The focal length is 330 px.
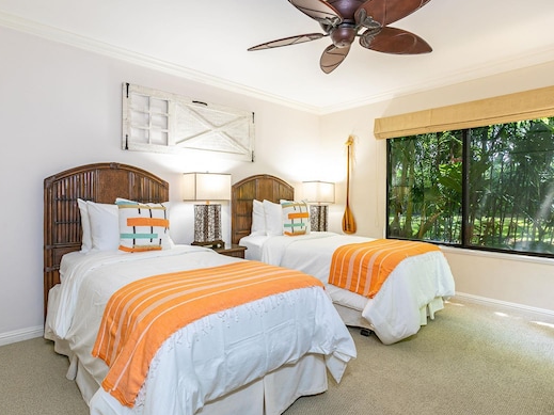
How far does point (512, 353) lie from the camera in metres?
2.55

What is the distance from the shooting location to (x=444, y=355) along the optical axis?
2529 millimetres

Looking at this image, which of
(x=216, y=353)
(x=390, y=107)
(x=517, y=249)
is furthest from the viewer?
(x=390, y=107)

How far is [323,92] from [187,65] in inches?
72.6

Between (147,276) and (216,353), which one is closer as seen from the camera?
(216,353)

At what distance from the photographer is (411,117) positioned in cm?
421

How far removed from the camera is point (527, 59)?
3383 mm

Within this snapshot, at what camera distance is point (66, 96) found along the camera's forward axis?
3.01 metres

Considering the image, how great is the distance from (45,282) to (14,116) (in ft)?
4.58

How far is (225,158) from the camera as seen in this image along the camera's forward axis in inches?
165

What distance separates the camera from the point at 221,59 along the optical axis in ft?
11.5

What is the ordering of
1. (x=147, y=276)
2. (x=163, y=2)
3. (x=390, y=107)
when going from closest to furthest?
(x=147, y=276) < (x=163, y=2) < (x=390, y=107)

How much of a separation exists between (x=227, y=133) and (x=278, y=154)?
3.01 feet

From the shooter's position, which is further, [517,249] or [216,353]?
[517,249]

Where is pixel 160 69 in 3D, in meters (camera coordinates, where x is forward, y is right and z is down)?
(3.56, -1.23, -1.45)

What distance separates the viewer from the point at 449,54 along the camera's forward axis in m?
3.38

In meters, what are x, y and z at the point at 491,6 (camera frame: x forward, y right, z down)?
(2.52, 1.62, -1.51)

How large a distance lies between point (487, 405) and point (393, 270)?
104 cm

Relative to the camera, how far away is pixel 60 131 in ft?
9.78

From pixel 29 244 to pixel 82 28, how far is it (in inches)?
75.0

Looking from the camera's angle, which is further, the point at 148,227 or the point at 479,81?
the point at 479,81

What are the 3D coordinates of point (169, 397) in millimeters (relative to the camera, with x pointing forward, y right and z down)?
(1247, -403, 711)

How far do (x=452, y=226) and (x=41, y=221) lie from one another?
4.37m
